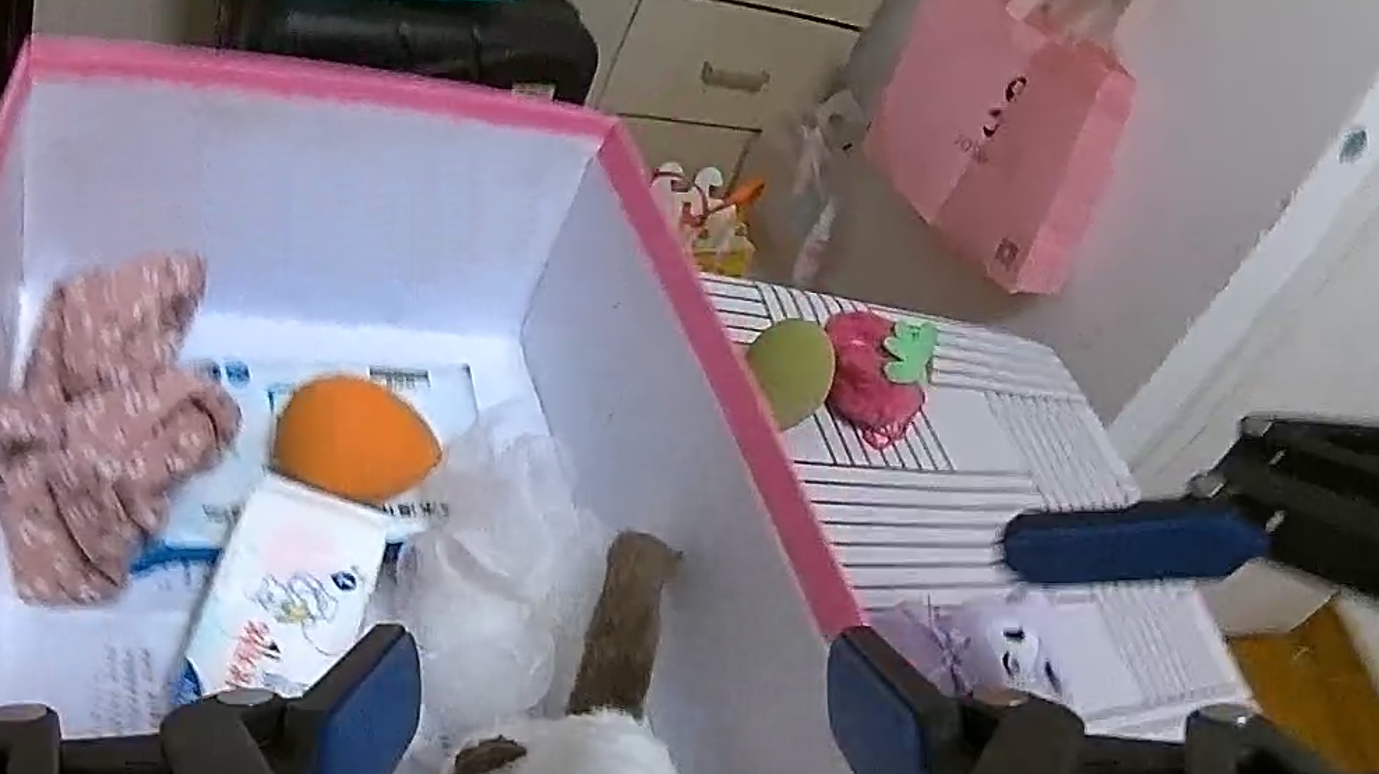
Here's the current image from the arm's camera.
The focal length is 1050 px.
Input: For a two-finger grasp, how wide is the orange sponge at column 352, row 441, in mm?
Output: 47 mm
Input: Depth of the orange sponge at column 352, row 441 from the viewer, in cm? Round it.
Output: 29 cm
